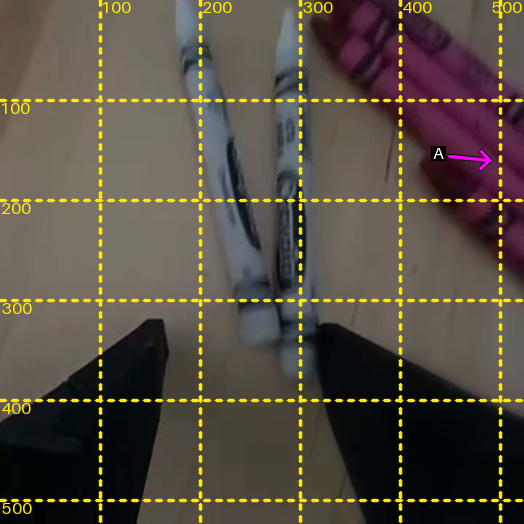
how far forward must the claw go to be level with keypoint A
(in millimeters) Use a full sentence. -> The along-axis distance from the fingertips to keypoint A works out to 13 mm.
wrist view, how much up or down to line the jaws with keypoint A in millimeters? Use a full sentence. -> Measured in the wrist cam image, keypoint A's vertical distance from the end effector's aim line is 41 mm up.
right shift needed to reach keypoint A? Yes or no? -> Yes
